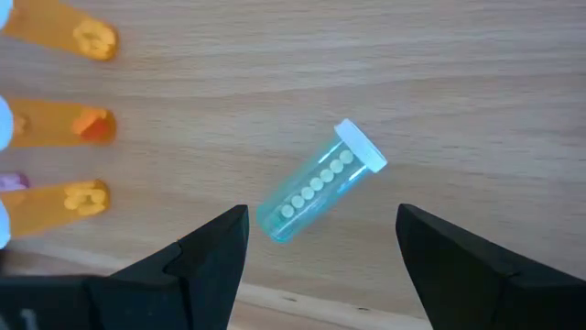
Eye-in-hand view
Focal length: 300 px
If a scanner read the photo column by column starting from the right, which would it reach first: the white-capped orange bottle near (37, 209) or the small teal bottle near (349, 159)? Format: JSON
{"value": "the small teal bottle"}
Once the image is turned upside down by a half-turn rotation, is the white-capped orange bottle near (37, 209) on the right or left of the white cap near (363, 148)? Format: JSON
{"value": "right"}
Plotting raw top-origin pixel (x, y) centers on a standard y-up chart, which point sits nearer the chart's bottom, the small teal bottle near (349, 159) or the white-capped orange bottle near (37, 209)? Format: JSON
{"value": "the small teal bottle"}
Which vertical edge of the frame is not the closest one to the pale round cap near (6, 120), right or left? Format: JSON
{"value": "right"}
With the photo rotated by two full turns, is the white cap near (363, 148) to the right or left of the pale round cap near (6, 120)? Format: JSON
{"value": "right"}
